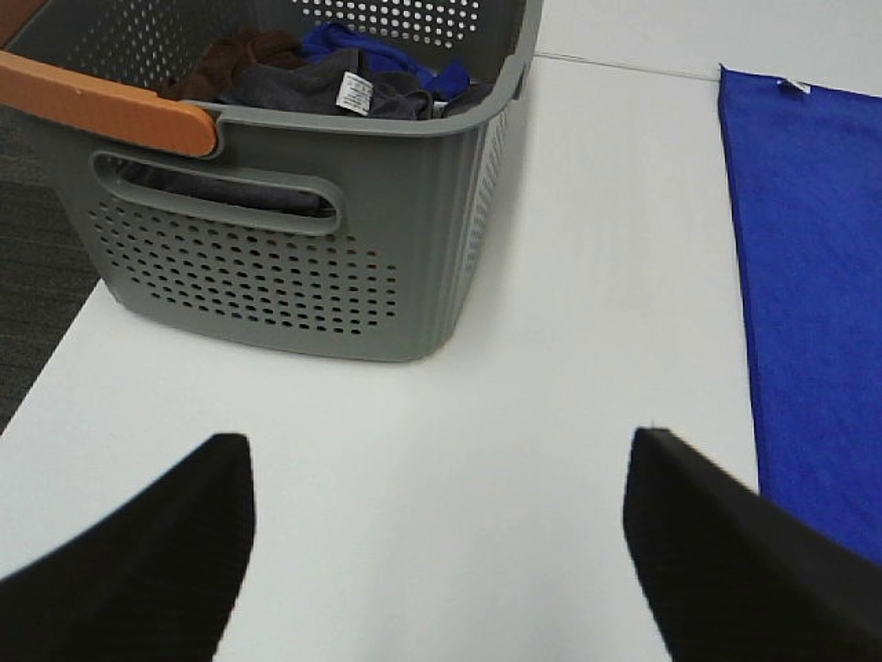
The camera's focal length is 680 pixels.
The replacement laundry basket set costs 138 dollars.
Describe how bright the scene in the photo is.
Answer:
Brightly and evenly lit
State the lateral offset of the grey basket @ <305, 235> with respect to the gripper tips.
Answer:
For the grey basket @ <305, 235>: 6.2cm to the left.
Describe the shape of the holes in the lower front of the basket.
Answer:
The holes are small and rounded.
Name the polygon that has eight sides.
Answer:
Octagon
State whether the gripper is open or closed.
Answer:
Open
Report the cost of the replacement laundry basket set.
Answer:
138 dollars
